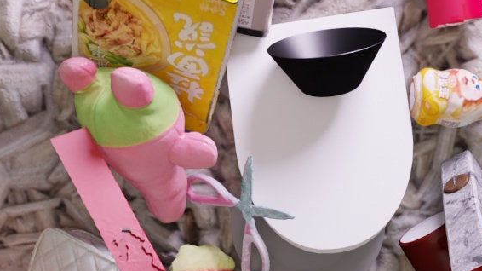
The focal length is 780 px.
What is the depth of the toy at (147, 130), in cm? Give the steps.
Edge pixels: (65, 60), (184, 212)
Actual size ≈ 20.7 cm
Apparent size = √((184 − 65)² + (212 − 60)²) = 193 px
Distance = focal length × actual size ÷ apparent size = 780 × 20.7 ÷ 193 = 83.7 cm
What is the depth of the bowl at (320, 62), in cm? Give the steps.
Edge pixels: (267, 53), (386, 37)
Actual size ≈ 12.5 cm
Apparent size = √((386 − 267)² + (53 − 37)²) = 120 px
Distance = focal length × actual size ÷ apparent size = 780 × 12.5 ÷ 120 = 81.2 cm
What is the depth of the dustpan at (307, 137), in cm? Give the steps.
Edge pixels: (324, 16), (324, 252)
Actual size ≈ 26.5 cm
Apparent size = 252 − 16 = 236 px
Distance = focal length × actual size ÷ apparent size = 780 × 26.5 ÷ 236 = 87.6 cm
